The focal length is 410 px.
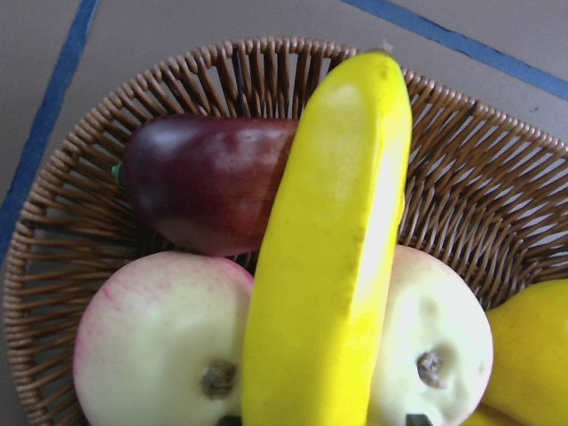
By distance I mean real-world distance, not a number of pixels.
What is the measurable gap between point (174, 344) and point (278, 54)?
0.122m

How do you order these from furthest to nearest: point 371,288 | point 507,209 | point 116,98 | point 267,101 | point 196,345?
1. point 507,209
2. point 267,101
3. point 116,98
4. point 196,345
5. point 371,288

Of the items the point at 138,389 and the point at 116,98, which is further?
the point at 116,98

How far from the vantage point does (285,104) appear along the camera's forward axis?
0.635ft

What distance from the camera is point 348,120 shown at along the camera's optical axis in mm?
123

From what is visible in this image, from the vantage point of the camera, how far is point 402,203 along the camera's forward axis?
141 millimetres

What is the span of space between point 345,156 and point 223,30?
13.0 cm

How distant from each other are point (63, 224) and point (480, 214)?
0.675 feet

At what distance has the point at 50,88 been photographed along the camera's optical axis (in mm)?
204

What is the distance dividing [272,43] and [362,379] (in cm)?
13.2

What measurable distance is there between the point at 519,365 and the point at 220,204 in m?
0.148

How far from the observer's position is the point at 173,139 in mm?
158

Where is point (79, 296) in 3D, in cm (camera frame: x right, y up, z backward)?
(-9.4, -3.9, -18.8)

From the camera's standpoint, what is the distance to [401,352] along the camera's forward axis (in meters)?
0.147

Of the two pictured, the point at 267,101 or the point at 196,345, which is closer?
the point at 196,345

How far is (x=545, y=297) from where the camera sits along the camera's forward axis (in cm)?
18.9

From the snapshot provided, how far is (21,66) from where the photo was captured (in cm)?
20.2

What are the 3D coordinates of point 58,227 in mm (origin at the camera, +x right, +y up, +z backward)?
(-97, -7, -175)

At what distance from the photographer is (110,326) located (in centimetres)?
13.9

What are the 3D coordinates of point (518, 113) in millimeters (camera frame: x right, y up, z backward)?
(133, 56, -232)

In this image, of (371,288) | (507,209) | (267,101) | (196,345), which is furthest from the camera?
(507,209)

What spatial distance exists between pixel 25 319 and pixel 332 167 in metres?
0.142

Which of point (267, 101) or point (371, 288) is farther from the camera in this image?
point (267, 101)
